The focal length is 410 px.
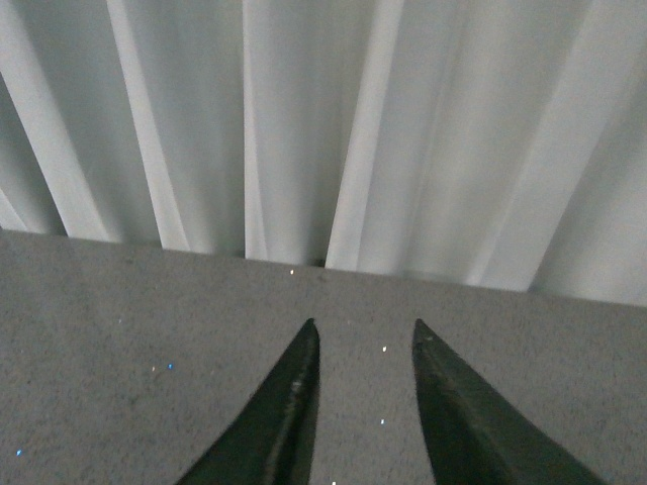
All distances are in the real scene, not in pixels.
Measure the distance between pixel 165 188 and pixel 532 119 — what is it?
44.7cm

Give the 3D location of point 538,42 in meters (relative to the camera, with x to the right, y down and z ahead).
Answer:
(0.209, -0.199, 0.387)

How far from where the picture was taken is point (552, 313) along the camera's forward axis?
0.524 meters

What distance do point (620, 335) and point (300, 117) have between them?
0.472m

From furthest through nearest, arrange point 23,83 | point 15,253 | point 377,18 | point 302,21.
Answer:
point 15,253, point 23,83, point 302,21, point 377,18

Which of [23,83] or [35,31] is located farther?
[23,83]

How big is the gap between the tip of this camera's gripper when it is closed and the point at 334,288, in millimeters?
454

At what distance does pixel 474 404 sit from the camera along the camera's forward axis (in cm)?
6.9

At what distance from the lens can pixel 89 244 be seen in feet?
2.049

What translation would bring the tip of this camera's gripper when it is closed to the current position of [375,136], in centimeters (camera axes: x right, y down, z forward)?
(4.8, -14.2, 33.6)

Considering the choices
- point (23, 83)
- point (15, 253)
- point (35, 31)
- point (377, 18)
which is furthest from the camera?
point (15, 253)

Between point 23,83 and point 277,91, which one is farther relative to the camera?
point 23,83

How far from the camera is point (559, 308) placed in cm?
53.2

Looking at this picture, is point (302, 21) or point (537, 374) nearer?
point (302, 21)

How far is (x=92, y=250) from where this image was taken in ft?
2.009

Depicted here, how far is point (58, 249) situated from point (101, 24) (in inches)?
13.36

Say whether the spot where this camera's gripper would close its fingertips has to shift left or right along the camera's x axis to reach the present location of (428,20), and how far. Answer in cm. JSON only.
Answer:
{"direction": "right", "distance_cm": 9.1}

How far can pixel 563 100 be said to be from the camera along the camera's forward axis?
401mm

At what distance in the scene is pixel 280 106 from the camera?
0.443 metres

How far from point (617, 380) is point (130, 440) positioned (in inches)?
19.93

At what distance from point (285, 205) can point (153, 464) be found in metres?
0.316

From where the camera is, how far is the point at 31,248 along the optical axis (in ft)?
2.014

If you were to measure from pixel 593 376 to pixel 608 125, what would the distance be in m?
0.276

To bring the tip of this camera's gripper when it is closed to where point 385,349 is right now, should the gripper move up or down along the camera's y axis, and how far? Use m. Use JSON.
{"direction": "down", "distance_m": 0.096}

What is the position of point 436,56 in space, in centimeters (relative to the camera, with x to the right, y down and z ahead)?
(11.3, -19.2, 40.1)

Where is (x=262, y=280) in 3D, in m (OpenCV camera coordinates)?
(-0.084, 0.045, 0.564)

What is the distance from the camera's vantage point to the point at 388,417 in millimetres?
395
